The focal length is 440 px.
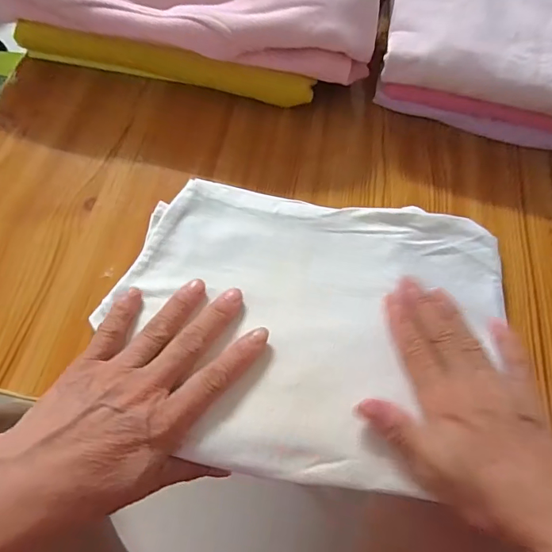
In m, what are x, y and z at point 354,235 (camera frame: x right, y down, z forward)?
(0.058, -0.030, 0.326)

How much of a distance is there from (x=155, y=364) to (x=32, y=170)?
20.6cm

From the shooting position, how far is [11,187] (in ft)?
1.139

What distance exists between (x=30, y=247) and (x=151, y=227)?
89mm

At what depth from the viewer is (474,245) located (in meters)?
0.326

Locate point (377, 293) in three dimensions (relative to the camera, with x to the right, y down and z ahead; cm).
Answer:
(7.1, 1.2, 30.8)

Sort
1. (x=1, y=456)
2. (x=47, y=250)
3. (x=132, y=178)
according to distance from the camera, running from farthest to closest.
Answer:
(x=132, y=178) → (x=47, y=250) → (x=1, y=456)

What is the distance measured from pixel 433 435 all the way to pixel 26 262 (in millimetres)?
294

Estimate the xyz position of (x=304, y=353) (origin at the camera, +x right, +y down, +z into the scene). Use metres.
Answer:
(0.019, 0.051, 0.291)

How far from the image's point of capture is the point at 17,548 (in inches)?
8.23

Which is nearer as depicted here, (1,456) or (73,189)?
(1,456)

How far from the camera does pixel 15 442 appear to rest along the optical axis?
0.736ft

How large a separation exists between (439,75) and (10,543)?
0.401m

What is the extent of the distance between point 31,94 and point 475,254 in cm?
40.1

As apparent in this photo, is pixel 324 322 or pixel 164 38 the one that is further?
pixel 164 38

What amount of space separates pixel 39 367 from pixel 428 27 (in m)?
0.387

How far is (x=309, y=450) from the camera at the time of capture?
0.883ft

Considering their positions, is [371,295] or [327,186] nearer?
[371,295]

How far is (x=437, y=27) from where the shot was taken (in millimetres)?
353

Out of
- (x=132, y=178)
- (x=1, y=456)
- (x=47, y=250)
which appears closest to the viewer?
(x=1, y=456)

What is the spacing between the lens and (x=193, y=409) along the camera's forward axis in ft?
0.855

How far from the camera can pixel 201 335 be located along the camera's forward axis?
278 mm

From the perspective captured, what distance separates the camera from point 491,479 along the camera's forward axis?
0.761 feet
